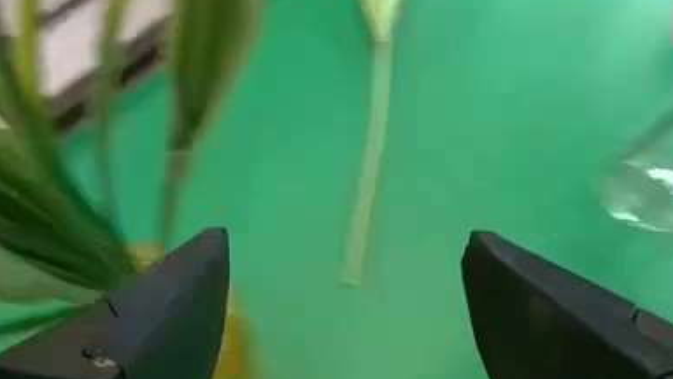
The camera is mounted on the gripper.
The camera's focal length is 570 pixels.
Input: Can you measure the spot at (454, 27) to the spot at (97, 150)?
1) 0.107 m
2) 0.176 m
3) 0.288 m
4) 0.066 m
Output: 3)
Input: How far is the spot at (139, 190) from me, looking through this camera?
1) 0.212 m
2) 0.355 m
Output: 2)
Input: depth from camera for the spot at (454, 27)
1) 1.914 m
2) 0.222 m
3) 0.455 m
4) 0.934 m
Output: 3)
Input: Under 0.7 m from the camera, the spot at (109, 157)?
1) No
2) Yes
Output: 2)
Input: From this vantage point, how far off is the spot at (246, 260)?
1) 0.331 m
2) 0.646 m
3) 1.259 m
4) 2.455 m
Output: 1)
Input: Give me the depth of the spot at (97, 150).
1) 0.044 m
2) 0.090 m
3) 0.183 m
4) 0.372 m
Output: 4)
Input: Give me the range from the camera to the spot at (377, 199).
1) 0.359 m
2) 0.191 m
Output: 1)
Input: what depth is the spot at (240, 241) at
1) 0.673 m
2) 0.477 m
3) 0.338 m
Output: 3)
